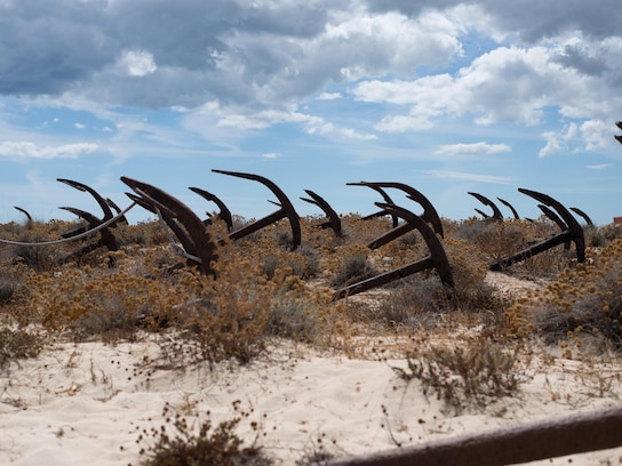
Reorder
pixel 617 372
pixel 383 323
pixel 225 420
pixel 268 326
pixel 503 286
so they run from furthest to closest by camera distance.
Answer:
pixel 503 286 > pixel 383 323 > pixel 268 326 > pixel 617 372 > pixel 225 420

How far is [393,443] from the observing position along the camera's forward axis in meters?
3.44

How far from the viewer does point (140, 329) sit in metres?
5.78

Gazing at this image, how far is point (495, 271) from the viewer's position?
10.6m

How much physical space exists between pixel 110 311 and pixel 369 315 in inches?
112

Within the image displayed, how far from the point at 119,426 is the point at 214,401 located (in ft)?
1.83

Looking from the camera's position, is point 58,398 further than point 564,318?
No

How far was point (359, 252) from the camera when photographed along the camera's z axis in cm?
1017

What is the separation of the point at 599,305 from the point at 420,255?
492 cm

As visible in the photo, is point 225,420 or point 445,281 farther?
point 445,281

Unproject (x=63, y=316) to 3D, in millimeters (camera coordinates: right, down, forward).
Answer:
(-2083, 708, 5891)

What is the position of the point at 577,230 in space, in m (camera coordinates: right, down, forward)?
(3.73, -0.04, 9.66)

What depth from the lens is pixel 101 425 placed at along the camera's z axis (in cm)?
395

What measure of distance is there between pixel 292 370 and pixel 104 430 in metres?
1.23

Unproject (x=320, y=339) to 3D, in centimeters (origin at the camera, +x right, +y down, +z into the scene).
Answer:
(7, 81, 528)

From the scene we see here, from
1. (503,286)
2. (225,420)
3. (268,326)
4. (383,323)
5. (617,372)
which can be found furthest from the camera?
(503,286)

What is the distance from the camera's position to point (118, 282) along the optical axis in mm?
6151

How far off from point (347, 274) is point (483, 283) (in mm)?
2512

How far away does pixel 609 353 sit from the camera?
16.8 ft

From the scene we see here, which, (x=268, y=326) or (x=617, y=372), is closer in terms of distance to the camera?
(x=617, y=372)

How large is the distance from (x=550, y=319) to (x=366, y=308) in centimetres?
232

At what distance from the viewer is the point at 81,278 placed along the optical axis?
26.1ft

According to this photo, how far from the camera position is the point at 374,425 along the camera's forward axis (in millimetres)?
3679
